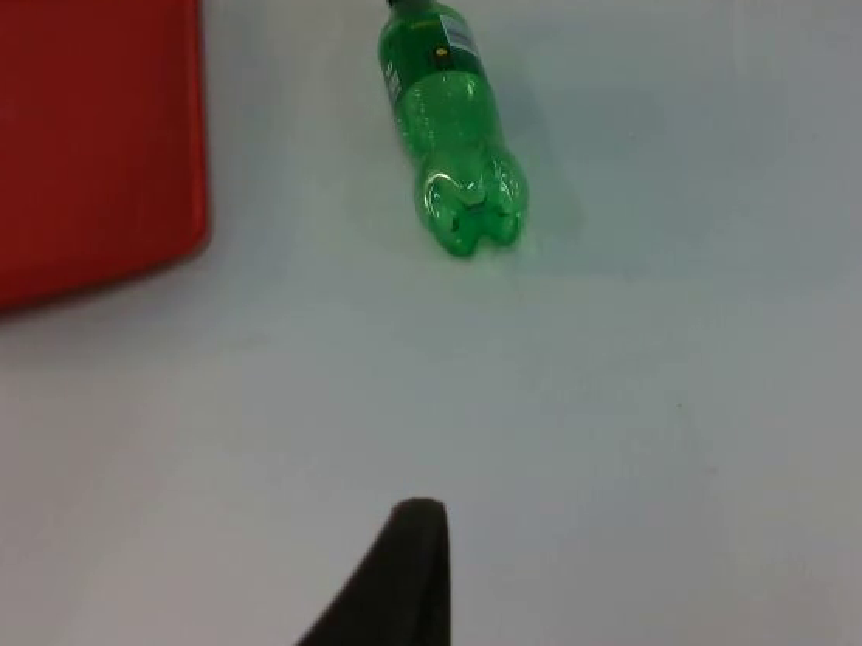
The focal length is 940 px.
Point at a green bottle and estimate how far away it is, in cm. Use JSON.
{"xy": [470, 189], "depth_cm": 48.7}
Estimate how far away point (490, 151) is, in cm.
50.6
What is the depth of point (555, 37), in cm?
64.8
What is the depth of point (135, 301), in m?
0.512
